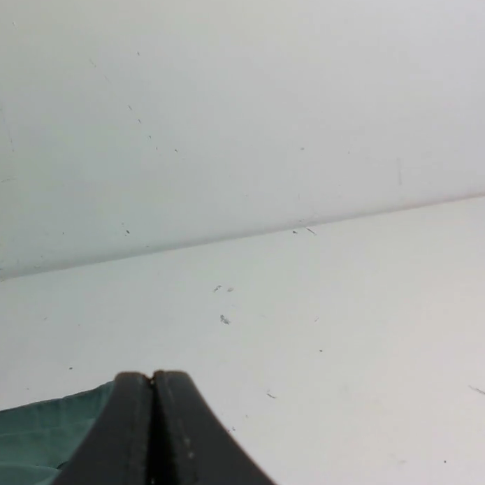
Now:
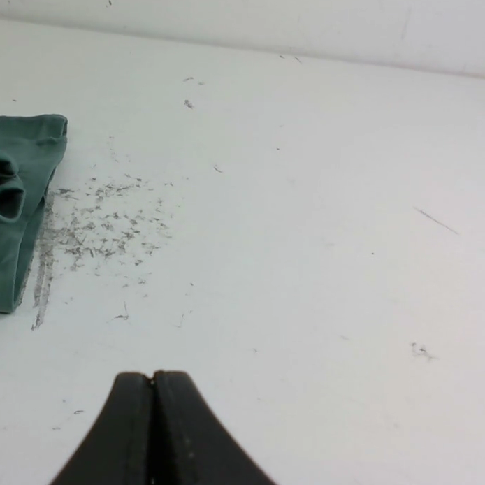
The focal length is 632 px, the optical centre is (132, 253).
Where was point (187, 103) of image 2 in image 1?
[223, 319]
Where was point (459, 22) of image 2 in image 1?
[448, 155]
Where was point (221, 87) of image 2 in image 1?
[250, 289]
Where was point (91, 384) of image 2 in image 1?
out of view
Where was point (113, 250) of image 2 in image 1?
out of view
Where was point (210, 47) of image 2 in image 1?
[227, 242]
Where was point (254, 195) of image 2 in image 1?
[314, 418]
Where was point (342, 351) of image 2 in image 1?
out of view
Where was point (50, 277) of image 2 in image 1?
out of view
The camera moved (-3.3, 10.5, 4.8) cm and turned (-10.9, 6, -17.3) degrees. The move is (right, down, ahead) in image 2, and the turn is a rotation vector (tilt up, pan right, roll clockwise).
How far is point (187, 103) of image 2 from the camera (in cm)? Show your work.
Match in image 1: (223, 319)
Lens distortion: small
Corrected for the turn = (223, 319) rotated by (10.9, -6, 17.3) degrees = (151, 214)
Parallax in y = 214 − 103 = 111 px
Pixels from centre = 214 − 253 = -39 px
Depth = (focal length × move down − pixels from centre × move ahead) / parallax = (632 × 10.5 − (-39) × 4.8) / 111 = (6636 − (-187.2)) / 111 = 6823.2 / 111 = 61.5 cm
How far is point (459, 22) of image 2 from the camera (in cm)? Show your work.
Match in image 1: (448, 155)
Lens distortion: small
Corrected for the turn = (448, 155) rotated by (10.9, -6, 17.3) degrees = (411, 126)
Parallax in y = 126 − 22 = 104 px
Pixels from centre = 126 − 253 = -127 px
Depth = (focal length × move down − pixels from centre × move ahead) / parallax = (632 × 10.5 − (-127) × 4.8) / 104 = (6636 − (-609.6)) / 104 = 7245.6 / 104 = 69.7 cm
